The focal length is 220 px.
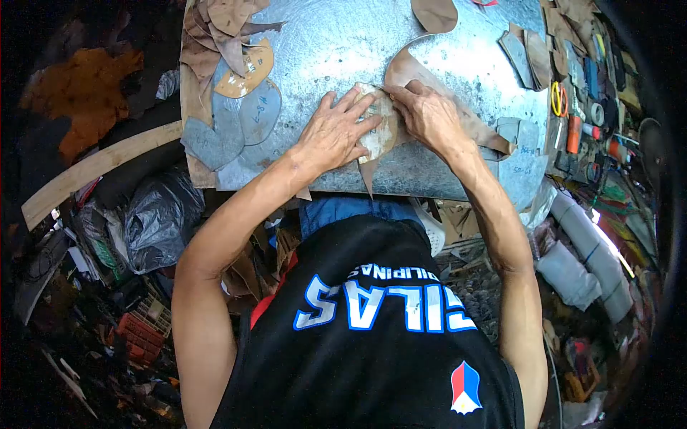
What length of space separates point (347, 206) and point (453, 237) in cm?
130.1

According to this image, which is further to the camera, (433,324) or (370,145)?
(370,145)

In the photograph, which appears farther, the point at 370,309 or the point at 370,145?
the point at 370,145

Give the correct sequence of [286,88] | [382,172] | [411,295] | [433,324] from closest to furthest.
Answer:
[433,324]
[411,295]
[286,88]
[382,172]

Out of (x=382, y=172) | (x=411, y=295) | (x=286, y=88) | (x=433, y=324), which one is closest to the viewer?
(x=433, y=324)

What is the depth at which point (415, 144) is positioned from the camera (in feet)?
1.240

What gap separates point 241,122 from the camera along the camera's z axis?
35.2cm

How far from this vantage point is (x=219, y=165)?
0.386 metres

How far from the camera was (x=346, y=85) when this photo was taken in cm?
33.3

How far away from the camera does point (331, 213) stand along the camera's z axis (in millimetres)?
506

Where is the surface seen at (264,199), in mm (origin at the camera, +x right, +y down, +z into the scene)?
(-94, -21, 275)

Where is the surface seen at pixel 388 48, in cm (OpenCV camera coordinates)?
(8.9, -29.0, 29.4)

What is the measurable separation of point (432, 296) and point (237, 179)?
0.399 m

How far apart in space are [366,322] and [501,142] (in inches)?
16.18

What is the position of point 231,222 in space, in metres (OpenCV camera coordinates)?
(-0.137, 0.010, 0.262)

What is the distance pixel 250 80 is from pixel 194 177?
0.801 feet

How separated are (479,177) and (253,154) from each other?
38.7 cm

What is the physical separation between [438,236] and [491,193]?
2.074ft

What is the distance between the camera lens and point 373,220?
0.428 metres

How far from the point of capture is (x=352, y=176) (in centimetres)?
41.3

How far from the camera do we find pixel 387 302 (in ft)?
0.789

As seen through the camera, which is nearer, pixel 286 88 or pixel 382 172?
pixel 286 88

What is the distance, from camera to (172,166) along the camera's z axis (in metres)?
0.933
